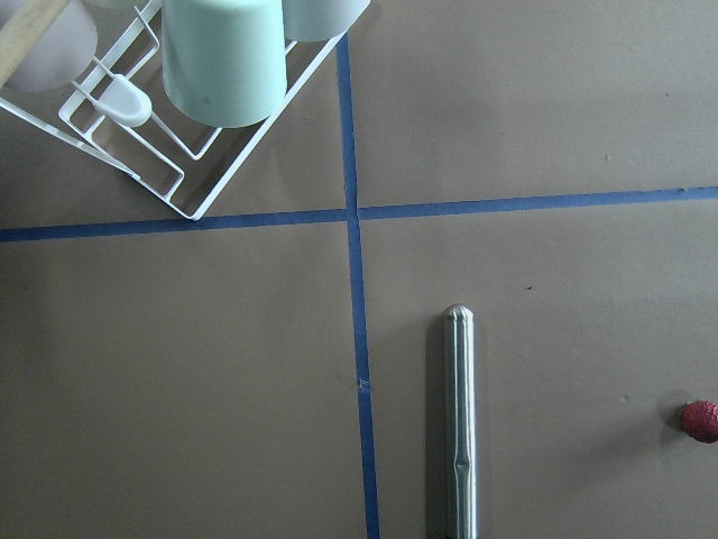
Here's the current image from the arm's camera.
- From where this photo was taken, how far away is the surface at (633, 435) (centimetres)?
- 41.0 centimetres
- The surface at (571, 23): less than 90 centimetres from camera? Yes or no?
- Yes
- Tell me if the surface at (282, 319) is beyond 19 centimetres from the camera. Yes or no?
- Yes
- 80 centimetres: is the surface at (171, 286) farther than that from the camera? Yes or no?
- No
